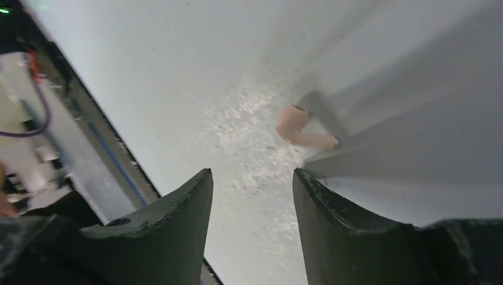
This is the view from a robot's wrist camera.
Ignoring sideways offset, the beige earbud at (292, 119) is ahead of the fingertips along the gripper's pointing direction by 0.5 in.
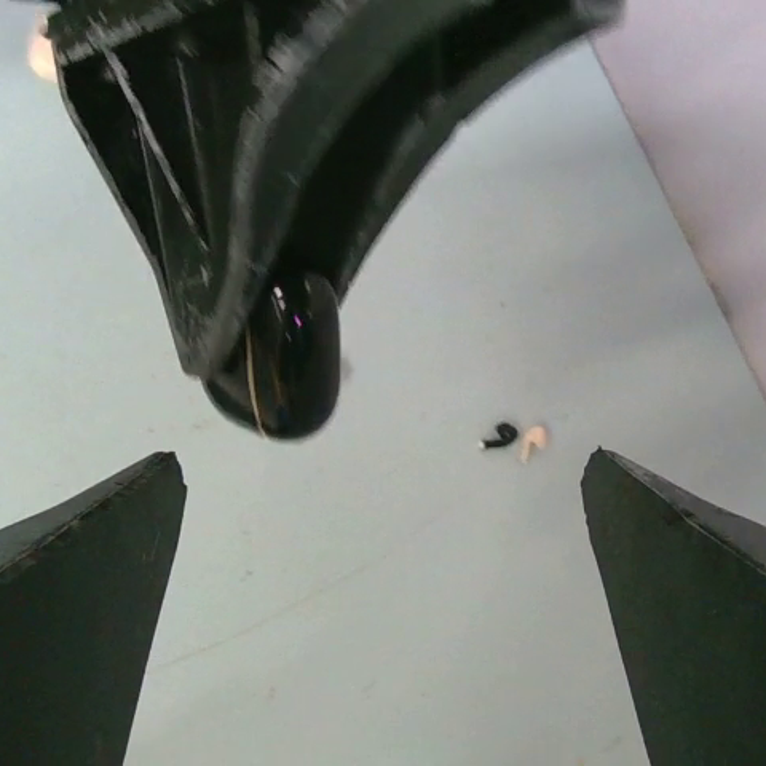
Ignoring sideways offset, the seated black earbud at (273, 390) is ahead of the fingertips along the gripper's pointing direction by 1.0 in.
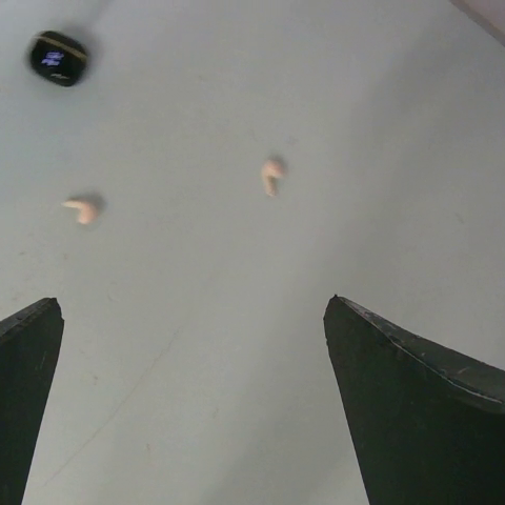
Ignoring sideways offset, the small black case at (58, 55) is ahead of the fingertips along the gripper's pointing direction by 12.3 in.
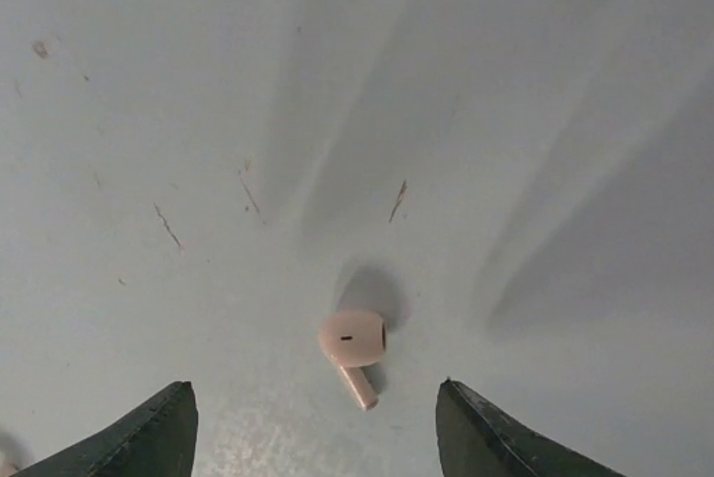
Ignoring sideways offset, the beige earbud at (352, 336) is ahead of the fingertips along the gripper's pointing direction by 0.8 in.
